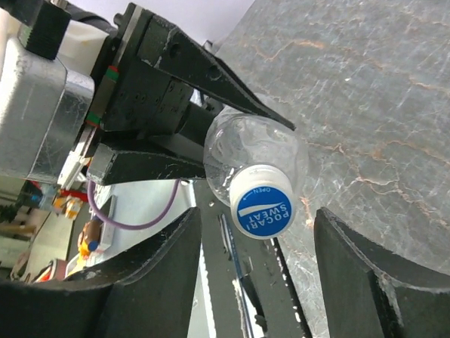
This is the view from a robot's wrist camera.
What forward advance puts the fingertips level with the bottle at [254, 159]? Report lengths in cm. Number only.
3.2
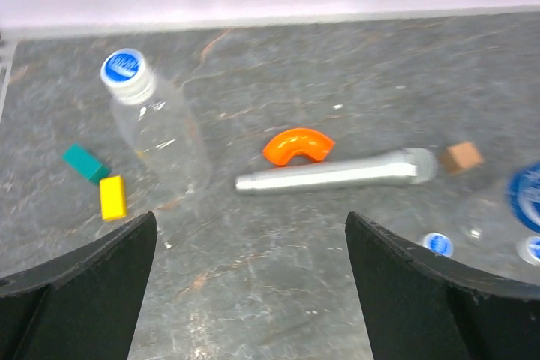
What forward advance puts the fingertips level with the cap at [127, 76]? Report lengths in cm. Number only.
10.6
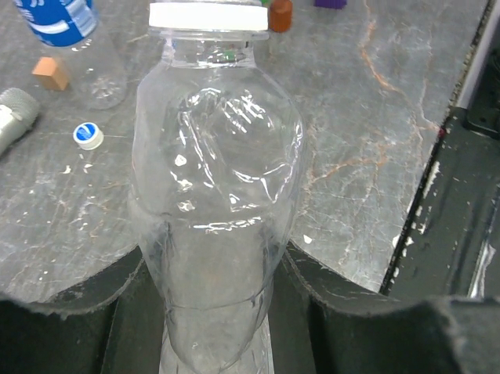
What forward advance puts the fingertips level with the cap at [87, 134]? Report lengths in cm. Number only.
21.8
